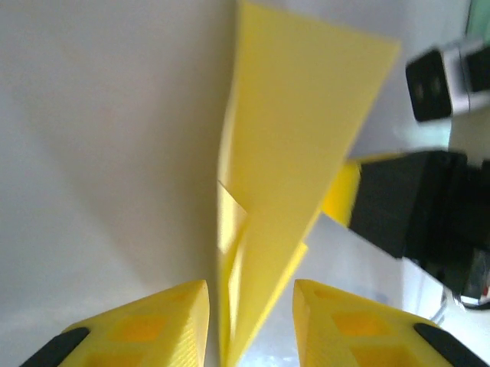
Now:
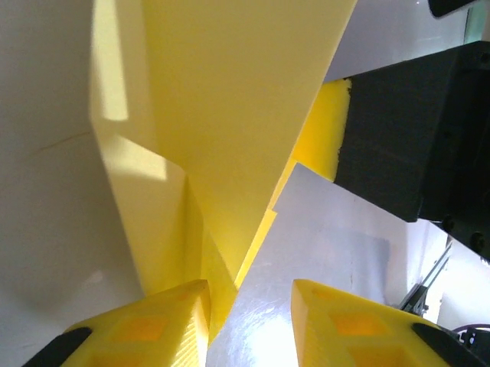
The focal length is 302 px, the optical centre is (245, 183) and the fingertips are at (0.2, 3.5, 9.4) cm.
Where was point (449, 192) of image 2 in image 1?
[427, 243]
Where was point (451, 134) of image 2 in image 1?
[425, 204]
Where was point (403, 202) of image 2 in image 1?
[392, 244]
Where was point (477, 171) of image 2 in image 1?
[445, 230]
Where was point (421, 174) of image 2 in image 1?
[405, 227]
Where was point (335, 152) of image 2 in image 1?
[350, 209]
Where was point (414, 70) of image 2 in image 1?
[401, 163]
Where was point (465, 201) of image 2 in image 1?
[437, 249]
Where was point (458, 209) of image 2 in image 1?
[430, 254]
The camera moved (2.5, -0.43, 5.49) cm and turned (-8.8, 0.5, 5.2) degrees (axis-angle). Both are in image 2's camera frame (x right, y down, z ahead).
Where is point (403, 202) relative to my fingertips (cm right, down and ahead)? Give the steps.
In image 1: (392, 244)
Lens distortion: too large to triangulate
Depth: about 10.4 cm
Right of the camera = (x - centre x) * depth / focal length = (403 - 245) * 10.4 / 302 = 5.4 cm
Down from the camera = (y - centre y) * depth / focal length = (202 - 183) * 10.4 / 302 = 0.7 cm
From the fingertips = (right, down, depth) - fingertips = (5.4, 0.7, 10.4) - (0.2, 3.5, 9.4) = (5.2, -2.8, 1.0) cm
Would the fingertips close on that exact spot? no
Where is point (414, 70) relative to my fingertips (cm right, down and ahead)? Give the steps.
In image 1: (401, 163)
Lens distortion: small
With the camera's turn undone = (401, 163) rotated by (8.8, -0.5, -5.2) degrees = (397, 101)
Parallax in y = 101 - 70 = 31 px
Pixels from centre = 101 - 183 = -82 px
Depth = (focal length * move down - pixels from centre * move ahead) / parallax = (302 * (-0.43) - (-82) * 5.49) / 31 = (-129.86 - (-450.18)) / 31 = 320.32 / 31 = 10.3 cm
Right of the camera = (x - centre x) * depth / focal length = (414 - 245) * 10.3 / 302 = 5.8 cm
Down from the camera = (y - centre y) * depth / focal length = (70 - 183) * 10.3 / 302 = -3.9 cm
From the fingertips = (right, down, depth) - fingertips = (5.8, -3.9, 10.3) - (0.2, 3.5, 9.4) = (5.6, -7.4, 0.9) cm
Would the fingertips close on that exact spot? no
